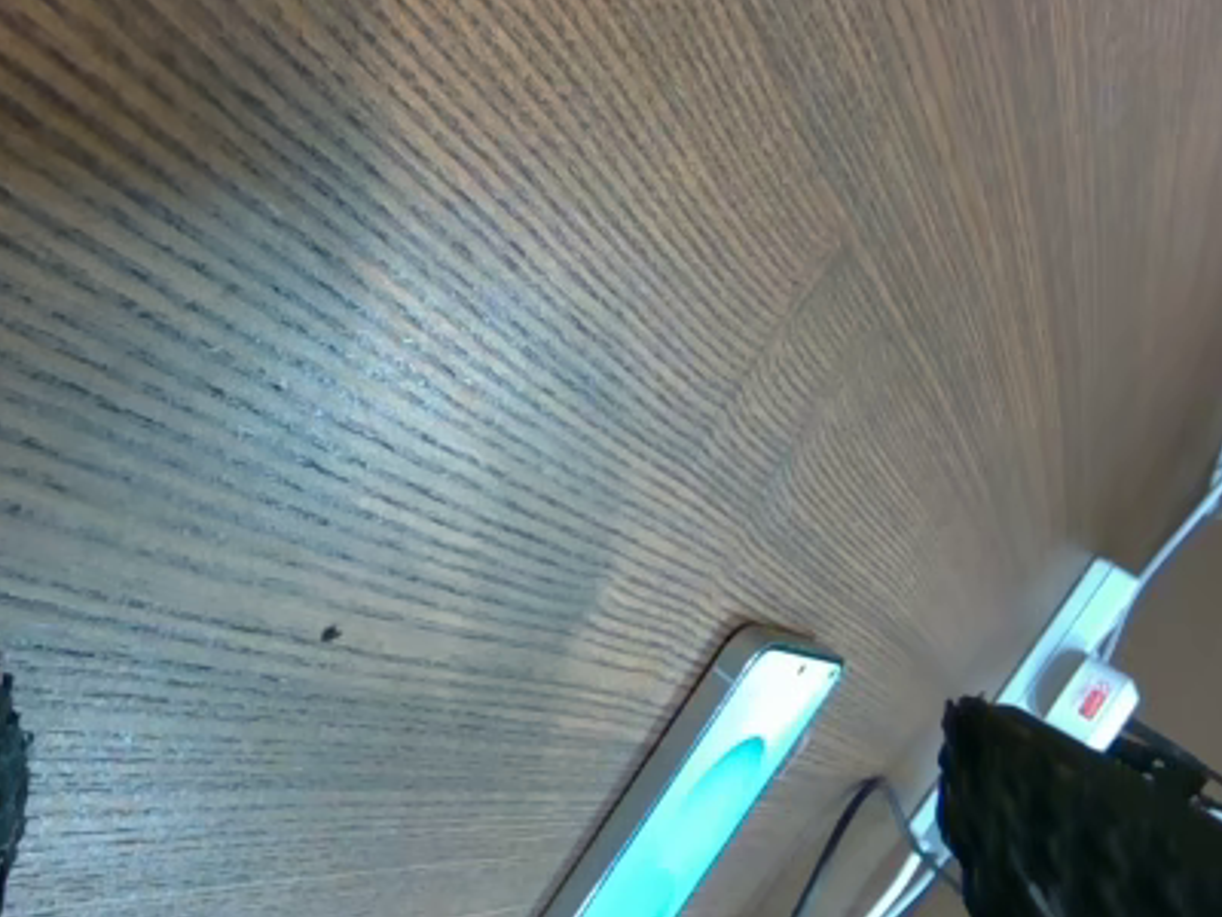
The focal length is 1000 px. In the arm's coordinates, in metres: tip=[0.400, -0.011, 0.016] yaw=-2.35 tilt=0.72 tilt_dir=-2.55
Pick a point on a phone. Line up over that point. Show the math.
Phone: pixel (731, 738)
Where the gripper would land: (302, 554)
Offset right in the picture: about 0.103 m
Offset up in the picture: about -0.118 m
Picture right, in the arm's axes = (cos(yaw), sin(yaw)) = (cos(-2.35), sin(-2.35)) = (-0.703, -0.711)
Picture up, in the arm's axes = (-sin(yaw), cos(yaw)) = (0.711, -0.703)
Move = offset right * picture right + offset up * picture up = 0.103 * (-0.703, -0.711) + (-0.118) * (0.711, -0.703) = (-0.156, 0.010) m
New position = tip + move = (0.400, -0.011) + (-0.156, 0.010) = (0.244, -0.001) m
Distance to move = sqrt((-0.156)^2 + 0.010^2) = 0.156 m
Lined up already (within 0.02 m)? 0.156 >= 0.02, so no
